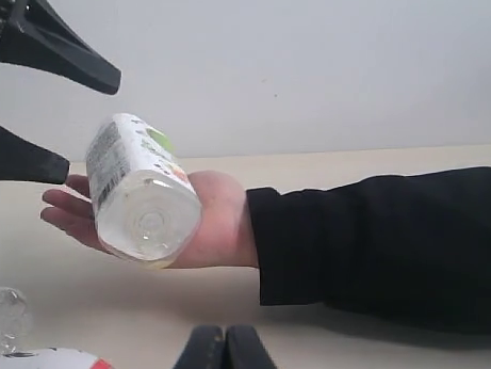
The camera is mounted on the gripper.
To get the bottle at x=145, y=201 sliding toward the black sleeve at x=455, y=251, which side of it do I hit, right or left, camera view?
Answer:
left
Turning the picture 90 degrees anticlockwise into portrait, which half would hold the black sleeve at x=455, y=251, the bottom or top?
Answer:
top
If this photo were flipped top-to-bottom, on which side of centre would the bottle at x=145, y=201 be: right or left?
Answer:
left
